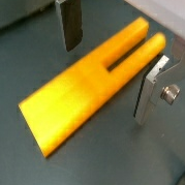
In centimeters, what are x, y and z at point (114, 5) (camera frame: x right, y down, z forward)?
(3.0, -9.0, 22.6)

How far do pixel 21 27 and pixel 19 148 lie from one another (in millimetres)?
122

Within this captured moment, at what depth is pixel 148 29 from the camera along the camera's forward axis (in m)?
0.186

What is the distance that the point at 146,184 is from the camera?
115 millimetres

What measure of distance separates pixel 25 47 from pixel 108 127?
0.117 m

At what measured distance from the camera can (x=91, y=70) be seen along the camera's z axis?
0.484 ft

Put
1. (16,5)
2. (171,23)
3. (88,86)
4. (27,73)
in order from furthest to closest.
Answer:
1. (16,5)
2. (27,73)
3. (88,86)
4. (171,23)

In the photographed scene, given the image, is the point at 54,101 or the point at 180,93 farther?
the point at 180,93

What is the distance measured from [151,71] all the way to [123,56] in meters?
0.067

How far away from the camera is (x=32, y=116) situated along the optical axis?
0.124 meters

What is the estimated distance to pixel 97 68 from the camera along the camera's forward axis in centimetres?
14.9

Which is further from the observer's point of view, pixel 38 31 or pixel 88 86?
pixel 38 31

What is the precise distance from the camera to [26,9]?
199 mm

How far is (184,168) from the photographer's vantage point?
0.120 metres

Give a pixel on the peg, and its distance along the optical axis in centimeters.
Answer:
(110, 57), 16.1 centimeters

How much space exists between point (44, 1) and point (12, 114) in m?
0.122

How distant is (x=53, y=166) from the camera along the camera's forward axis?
121 mm

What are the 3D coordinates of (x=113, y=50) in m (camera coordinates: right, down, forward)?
(0.021, -0.031, 0.162)
